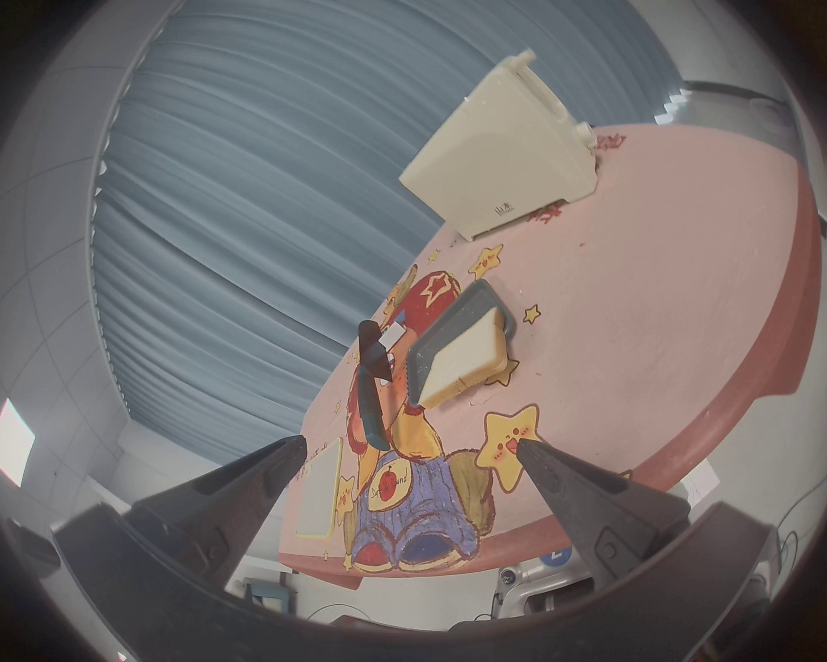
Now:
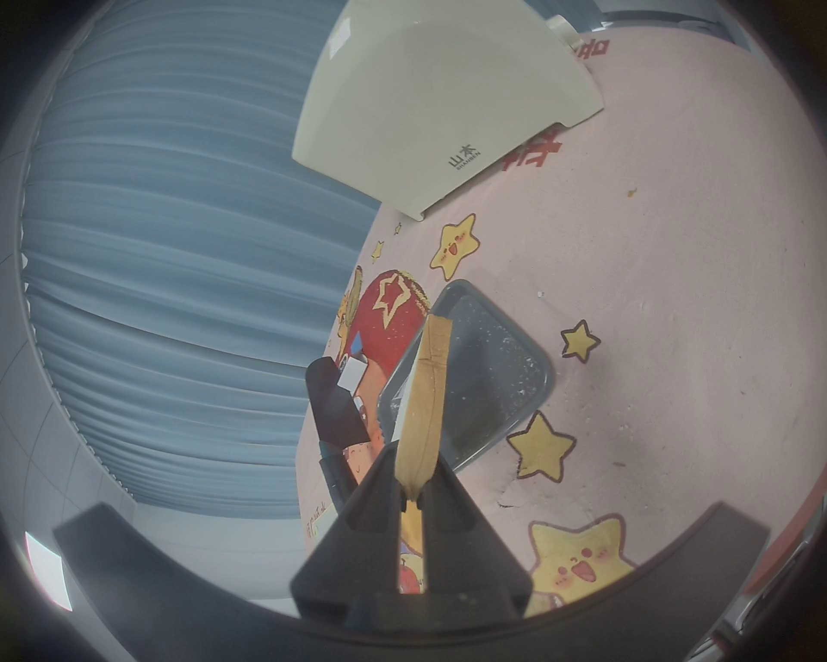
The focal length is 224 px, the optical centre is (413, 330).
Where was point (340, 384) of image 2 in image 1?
[380, 341]
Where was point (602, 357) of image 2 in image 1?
[540, 321]
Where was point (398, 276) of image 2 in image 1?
[445, 275]
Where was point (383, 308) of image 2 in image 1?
[428, 294]
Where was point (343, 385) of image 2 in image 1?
[382, 342]
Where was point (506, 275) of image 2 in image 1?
[508, 281]
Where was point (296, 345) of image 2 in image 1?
[334, 320]
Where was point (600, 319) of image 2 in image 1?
[544, 304]
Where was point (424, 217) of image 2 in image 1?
[473, 240]
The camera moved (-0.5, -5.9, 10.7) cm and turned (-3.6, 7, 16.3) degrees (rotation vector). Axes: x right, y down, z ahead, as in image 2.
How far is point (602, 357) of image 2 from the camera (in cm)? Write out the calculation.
Match in image 1: (540, 321)
Lens distortion: too large to triangulate
Estimated depth ≈ 8.2 cm
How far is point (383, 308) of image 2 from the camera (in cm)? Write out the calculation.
Match in image 1: (428, 294)
Lens distortion: small
With the camera's turn undone = (428, 294) rotated by (3.6, -7, -16.3) degrees = (388, 281)
Disparity in y = 281 - 308 = -27 px
Pixels from centre = 281 - 330 = -49 px
Depth = (focal length * move down - pixels from centre * move ahead) / disparity = (224 * (-5.9) - (-49) * 10.7) / (-27) = (-1321.6 - (-524.3)) / (-27) = -797.3 / (-27) = 29.5 cm
